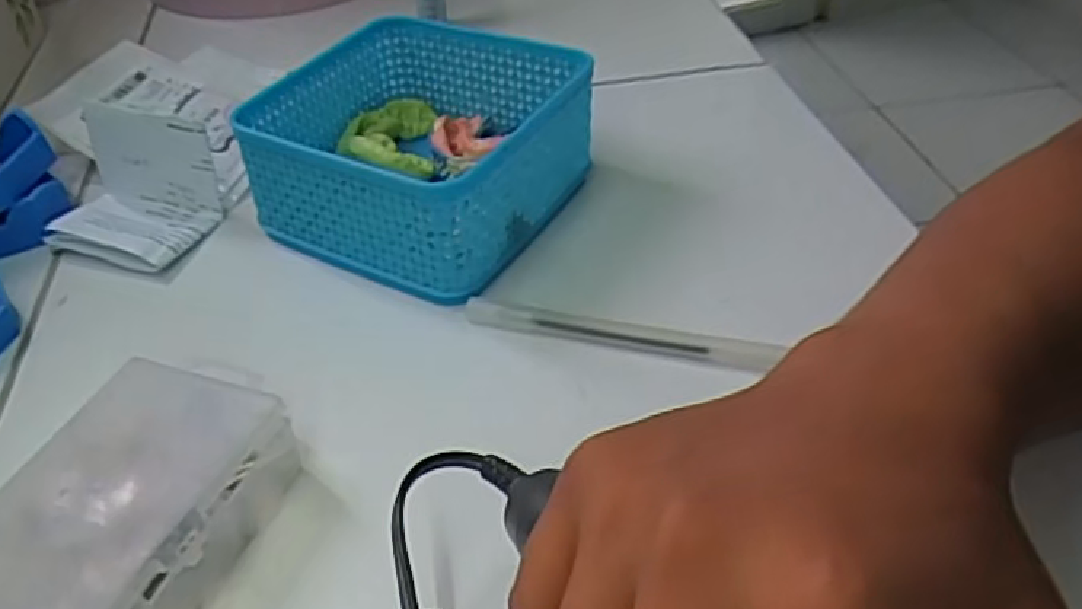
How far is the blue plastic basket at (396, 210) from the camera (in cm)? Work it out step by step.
Edges: (231, 119), (592, 119)
Actual span ≈ 17.5 cm
Apparent span = 592 − 231 = 361 px
Focal length ≈ 900 px
Distance from the camera = focal length × actual span ÷ apparent span = 900 × 17.5 ÷ 361 = 43.6 cm
